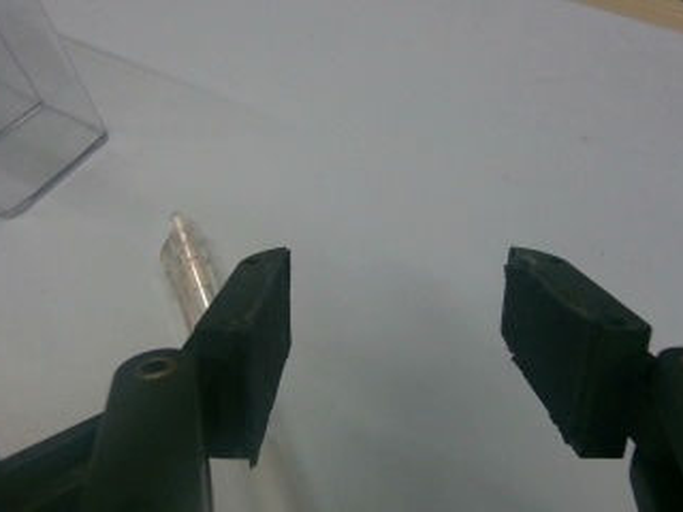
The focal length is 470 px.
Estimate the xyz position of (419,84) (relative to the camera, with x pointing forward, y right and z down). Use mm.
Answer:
(245, 42, -91)

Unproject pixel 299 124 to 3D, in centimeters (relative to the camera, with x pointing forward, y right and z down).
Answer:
(22.6, -2.0, -6.4)

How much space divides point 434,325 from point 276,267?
0.309 ft

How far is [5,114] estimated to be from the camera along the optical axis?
223 millimetres

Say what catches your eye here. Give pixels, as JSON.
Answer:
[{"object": "clear pen", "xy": [188, 276]}]

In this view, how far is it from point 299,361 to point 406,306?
0.146 ft

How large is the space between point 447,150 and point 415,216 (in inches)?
1.74

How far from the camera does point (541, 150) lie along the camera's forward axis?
22.1 centimetres

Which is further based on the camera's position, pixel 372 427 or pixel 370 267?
pixel 370 267

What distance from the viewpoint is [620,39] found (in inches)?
10.62

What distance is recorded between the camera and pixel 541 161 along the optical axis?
217 mm

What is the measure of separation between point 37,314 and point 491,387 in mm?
163

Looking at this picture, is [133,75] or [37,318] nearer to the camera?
[37,318]

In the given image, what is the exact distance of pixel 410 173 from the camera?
0.211 m

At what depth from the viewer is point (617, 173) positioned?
0.702 ft

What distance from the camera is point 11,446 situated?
0.144m

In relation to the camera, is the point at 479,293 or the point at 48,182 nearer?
the point at 479,293

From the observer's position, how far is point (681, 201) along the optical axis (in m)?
0.206
